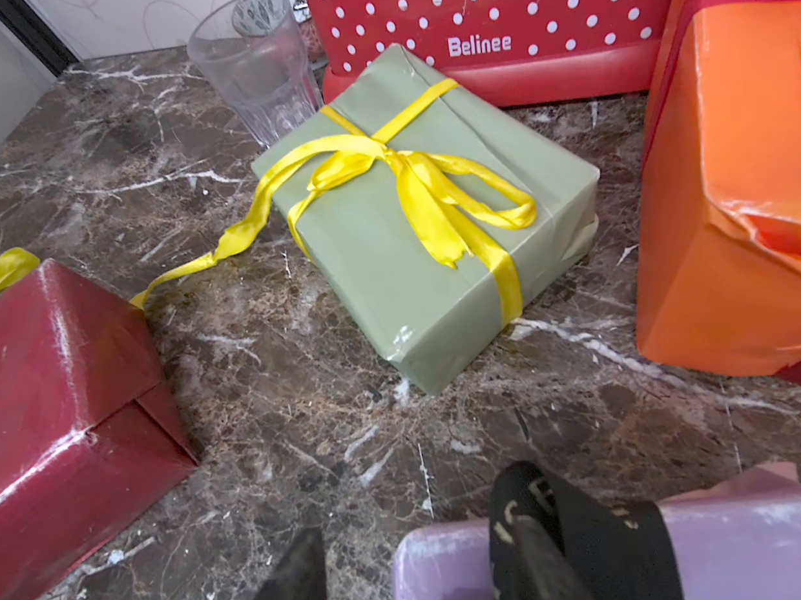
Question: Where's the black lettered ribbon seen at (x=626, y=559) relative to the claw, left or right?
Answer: Right.

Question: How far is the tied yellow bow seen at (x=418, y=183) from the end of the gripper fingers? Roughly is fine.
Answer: 16 cm.

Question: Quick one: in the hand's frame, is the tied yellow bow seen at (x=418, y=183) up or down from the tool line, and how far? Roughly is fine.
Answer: Up: 4 cm.

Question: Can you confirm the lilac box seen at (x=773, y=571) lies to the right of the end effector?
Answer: Yes.

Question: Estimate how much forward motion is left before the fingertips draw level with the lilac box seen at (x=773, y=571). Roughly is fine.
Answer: 1 cm.

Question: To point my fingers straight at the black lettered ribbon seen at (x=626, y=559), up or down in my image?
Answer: Down.

